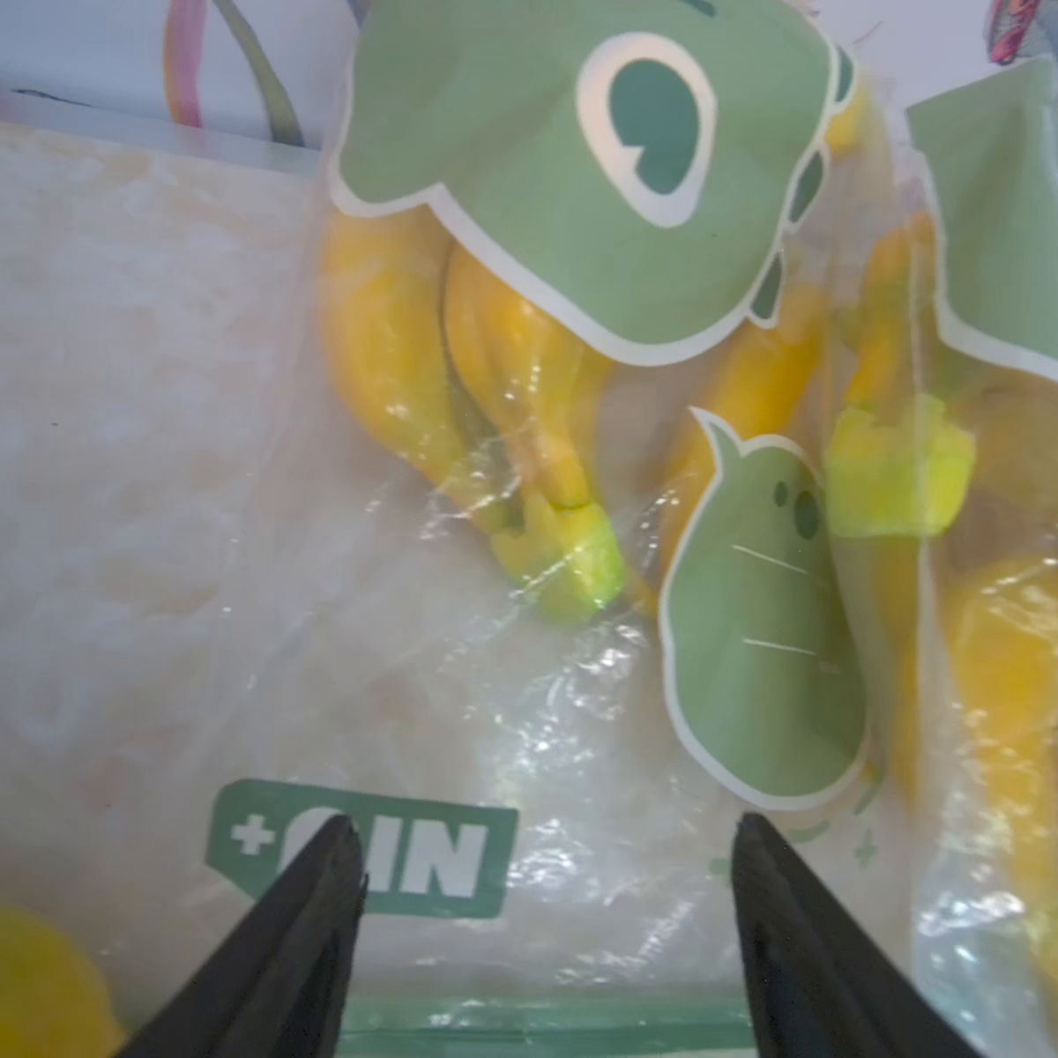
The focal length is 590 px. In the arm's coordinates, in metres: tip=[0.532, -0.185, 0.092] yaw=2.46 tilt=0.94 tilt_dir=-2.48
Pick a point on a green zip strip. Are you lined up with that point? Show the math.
Green zip strip: pixel (383, 1023)
Spot straight below the gripper: (486, 837)
Offset right in the picture ≈ -0.018 m
Offset up in the picture ≈ -0.039 m
Picture right, in the arm's axes = (cos(yaw), sin(yaw)) = (cos(2.46), sin(2.46)) = (-0.777, 0.630)
Picture up, in the arm's axes = (-sin(yaw), cos(yaw)) = (-0.630, -0.777)
Move = offset right · picture right + offset up · picture up = -0.018 · (-0.777, 0.630) + (-0.039) · (-0.630, -0.777) = (0.039, 0.019) m
Goal = tip + move = (0.532, -0.185) + (0.039, 0.019) = (0.571, -0.166) m
Distance to move = √(0.039² + 0.019²) = 0.043 m
Lined up (within 0.02 m)? 0.043 ≥ 0.02, so no
